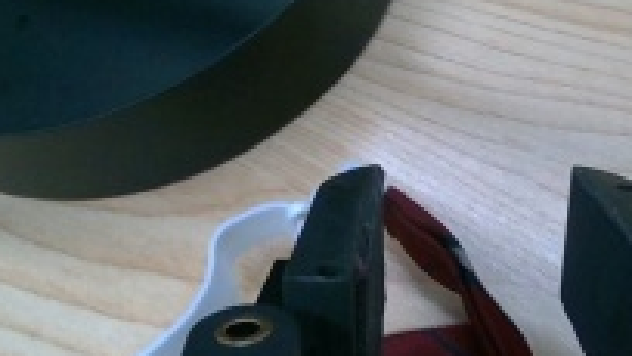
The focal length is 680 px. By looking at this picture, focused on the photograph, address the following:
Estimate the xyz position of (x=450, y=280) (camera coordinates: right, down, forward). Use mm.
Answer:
(27, 21, 133)

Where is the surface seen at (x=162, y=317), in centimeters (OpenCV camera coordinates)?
(-3.2, 3.0, 14.9)

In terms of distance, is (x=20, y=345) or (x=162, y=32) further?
(x=162, y=32)

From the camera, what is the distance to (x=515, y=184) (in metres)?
0.141

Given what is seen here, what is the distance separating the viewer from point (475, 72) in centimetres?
15.8

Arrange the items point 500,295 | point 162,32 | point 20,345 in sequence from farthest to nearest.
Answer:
point 162,32, point 20,345, point 500,295

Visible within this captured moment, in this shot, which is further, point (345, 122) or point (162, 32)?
point (162, 32)

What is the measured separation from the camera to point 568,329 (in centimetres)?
12.4

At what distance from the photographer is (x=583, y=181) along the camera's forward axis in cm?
9.2

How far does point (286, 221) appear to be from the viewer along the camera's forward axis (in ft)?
0.497

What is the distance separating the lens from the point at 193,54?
0.590ft

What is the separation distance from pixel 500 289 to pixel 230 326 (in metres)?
0.075

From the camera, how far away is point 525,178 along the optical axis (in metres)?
0.141

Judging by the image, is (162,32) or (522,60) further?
(162,32)

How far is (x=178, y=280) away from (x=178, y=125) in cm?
3.4

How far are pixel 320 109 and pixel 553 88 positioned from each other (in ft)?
0.180

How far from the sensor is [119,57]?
0.609ft

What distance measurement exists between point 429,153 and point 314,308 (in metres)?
0.083

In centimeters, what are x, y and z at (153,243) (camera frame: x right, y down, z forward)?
(-3.6, 1.5, 15.8)

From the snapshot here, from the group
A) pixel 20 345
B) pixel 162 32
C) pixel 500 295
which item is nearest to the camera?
pixel 500 295

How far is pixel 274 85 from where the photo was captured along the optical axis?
0.494 ft

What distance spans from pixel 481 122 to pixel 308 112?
42 millimetres

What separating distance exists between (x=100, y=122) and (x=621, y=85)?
111mm
